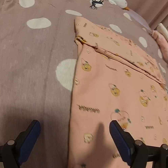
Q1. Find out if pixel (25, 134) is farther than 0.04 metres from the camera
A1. yes

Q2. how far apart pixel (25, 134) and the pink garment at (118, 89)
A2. The distance is about 16.9 centimetres.

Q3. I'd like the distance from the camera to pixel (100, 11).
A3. 41.5 centimetres from the camera.

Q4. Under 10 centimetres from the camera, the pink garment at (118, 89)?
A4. no

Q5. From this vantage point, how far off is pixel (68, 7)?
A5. 35.5 centimetres, roughly.

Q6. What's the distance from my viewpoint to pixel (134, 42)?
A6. About 43.2 centimetres.

